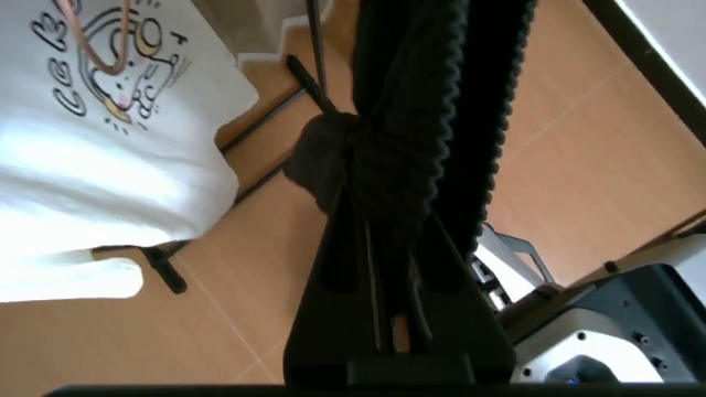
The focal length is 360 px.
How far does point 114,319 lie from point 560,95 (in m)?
1.691

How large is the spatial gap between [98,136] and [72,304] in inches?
42.53

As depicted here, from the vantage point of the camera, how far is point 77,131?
0.376 meters

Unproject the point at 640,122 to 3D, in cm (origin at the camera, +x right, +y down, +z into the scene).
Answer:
(101.1, -26.3, 125.0)

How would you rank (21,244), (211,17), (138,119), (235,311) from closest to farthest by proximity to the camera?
(21,244)
(138,119)
(211,17)
(235,311)

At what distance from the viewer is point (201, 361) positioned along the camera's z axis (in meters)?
1.164

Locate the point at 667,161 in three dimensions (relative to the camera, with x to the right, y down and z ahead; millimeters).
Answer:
(1097, -127, 1238)

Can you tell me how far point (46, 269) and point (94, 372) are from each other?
113.7cm

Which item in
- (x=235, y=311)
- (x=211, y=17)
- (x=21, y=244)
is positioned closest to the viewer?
(x=21, y=244)

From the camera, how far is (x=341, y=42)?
4.065 feet

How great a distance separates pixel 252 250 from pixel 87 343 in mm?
618

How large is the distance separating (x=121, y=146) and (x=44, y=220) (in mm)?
166

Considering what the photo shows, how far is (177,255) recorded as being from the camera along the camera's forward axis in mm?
1187

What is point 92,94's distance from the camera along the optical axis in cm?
42.7

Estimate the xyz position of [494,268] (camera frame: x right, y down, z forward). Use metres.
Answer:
(0.381, 0.186, 0.955)

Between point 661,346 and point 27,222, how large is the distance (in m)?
0.572

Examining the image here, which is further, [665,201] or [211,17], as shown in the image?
[665,201]

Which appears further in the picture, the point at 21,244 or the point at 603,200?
the point at 603,200

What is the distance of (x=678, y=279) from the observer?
33.0 centimetres

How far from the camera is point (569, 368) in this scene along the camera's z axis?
0.328 m

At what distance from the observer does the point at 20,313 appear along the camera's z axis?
1174 mm

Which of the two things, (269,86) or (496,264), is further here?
(269,86)

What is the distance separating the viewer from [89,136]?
0.393m
